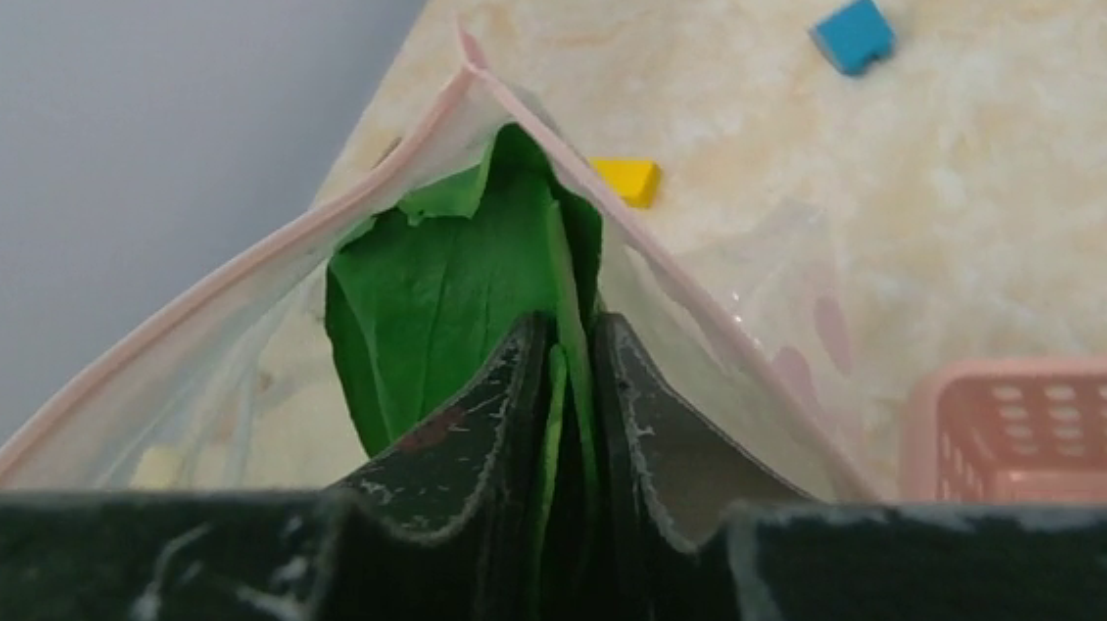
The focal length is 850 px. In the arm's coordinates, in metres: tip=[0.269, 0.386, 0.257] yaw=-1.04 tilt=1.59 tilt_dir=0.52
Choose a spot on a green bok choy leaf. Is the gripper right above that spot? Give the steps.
Green bok choy leaf: pixel (443, 267)
Going straight down, the gripper lands at: (575, 330)
Gap right in the picture ≈ -0.020 m
Gap up in the picture ≈ 0.012 m
Picture right, in the arm's axes = (cos(yaw), sin(yaw)) = (cos(-1.04), sin(-1.04)) = (0.506, -0.862)
Picture up, in the arm's axes = (-sin(yaw), cos(yaw)) = (0.862, 0.506)
Move = gap right · picture right + gap up · picture up = -0.020 · (0.506, -0.862) + 0.012 · (0.862, 0.506) = (0.000, 0.023) m
Target = tip + move = (0.269, 0.386) + (0.000, 0.023) = (0.269, 0.409) m
Length of the move = √(0.000² + 0.023²) = 0.023 m
Lined up (within 0.02 m)? 0.023 ≥ 0.02, so no
